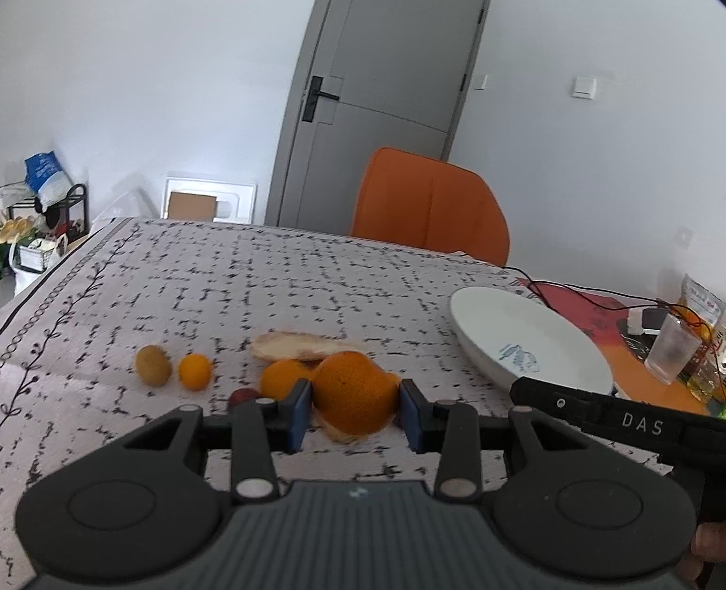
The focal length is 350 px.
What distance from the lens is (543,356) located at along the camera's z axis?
0.361 meters

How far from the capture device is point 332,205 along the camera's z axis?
1.726 meters

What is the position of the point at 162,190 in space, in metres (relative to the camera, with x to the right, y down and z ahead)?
(-0.985, -0.521, 1.457)

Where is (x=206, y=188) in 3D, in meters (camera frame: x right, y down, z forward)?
(-0.747, -0.518, 1.494)

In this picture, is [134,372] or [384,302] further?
[384,302]

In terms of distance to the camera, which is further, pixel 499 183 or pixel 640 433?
pixel 499 183

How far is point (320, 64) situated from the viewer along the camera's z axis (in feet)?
4.454

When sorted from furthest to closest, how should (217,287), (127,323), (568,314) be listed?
1. (568,314)
2. (217,287)
3. (127,323)

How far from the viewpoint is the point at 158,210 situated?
148.2 centimetres

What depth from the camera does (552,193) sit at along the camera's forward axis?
107.2cm

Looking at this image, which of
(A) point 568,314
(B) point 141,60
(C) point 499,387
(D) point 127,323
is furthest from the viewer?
(B) point 141,60

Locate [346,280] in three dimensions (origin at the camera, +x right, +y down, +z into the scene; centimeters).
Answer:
(-1.9, -1.7, 41.0)

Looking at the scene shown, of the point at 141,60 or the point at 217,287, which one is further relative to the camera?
the point at 141,60

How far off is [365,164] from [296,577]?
1771mm

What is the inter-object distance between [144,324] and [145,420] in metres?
0.096

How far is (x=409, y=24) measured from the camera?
1.336 metres

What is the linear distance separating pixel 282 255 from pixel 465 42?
176.4 cm

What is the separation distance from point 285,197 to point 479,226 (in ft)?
3.507

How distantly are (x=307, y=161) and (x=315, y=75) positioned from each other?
17.04 inches

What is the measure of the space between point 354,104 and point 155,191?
1065 mm

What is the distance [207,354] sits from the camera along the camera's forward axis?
24.2 centimetres

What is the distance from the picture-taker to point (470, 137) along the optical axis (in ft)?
5.095

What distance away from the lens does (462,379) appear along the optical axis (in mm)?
297
